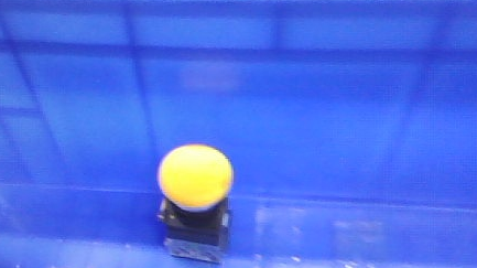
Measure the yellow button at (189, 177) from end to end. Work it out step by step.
Real span: about 3.9 cm
Endpoints: (158, 177), (231, 177)
Span in pixels = 231 - 158 = 73 px
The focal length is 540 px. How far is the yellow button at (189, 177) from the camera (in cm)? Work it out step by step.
Distance from the camera = focal length * real span / span in pixels = 540 * 3.9 / 73 = 28.8 cm
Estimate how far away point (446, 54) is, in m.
0.249
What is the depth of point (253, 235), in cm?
34.7
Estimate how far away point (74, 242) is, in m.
0.356
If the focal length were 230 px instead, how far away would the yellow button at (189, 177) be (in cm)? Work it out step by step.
Distance from the camera = focal length * real span / span in pixels = 230 * 3.9 / 73 = 12.3 cm
